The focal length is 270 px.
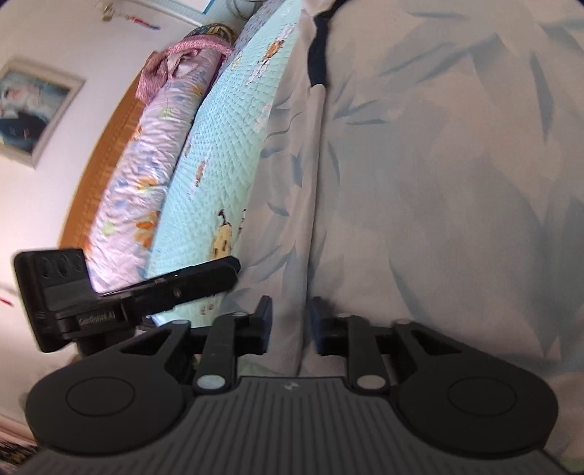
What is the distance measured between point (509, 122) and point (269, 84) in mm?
436

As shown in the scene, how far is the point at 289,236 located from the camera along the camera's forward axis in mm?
212

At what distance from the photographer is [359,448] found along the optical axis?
36mm

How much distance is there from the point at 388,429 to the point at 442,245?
104 mm

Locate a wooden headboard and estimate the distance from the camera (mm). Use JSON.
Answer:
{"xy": [98, 164], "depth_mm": 1280}

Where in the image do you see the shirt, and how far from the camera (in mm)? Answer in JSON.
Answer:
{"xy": [438, 182], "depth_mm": 132}

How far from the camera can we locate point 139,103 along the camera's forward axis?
145.1 cm

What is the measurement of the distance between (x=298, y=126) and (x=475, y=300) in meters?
0.235

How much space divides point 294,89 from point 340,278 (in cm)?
26.1

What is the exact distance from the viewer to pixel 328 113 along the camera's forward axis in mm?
242

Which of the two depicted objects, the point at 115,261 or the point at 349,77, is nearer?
the point at 349,77

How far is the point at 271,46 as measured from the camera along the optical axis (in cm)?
55.8

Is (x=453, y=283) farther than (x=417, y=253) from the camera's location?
No

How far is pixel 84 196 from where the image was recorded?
3.986 feet

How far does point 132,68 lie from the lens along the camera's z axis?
1.525 m

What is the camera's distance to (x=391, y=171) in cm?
16.3

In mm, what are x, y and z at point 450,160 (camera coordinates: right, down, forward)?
(87, -44, 128)

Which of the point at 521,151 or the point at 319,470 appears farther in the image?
the point at 521,151

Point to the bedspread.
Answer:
[219, 146]

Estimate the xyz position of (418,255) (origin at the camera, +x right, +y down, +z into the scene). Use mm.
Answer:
(65, 8, 131)

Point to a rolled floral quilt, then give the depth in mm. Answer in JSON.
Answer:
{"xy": [146, 146], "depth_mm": 1028}
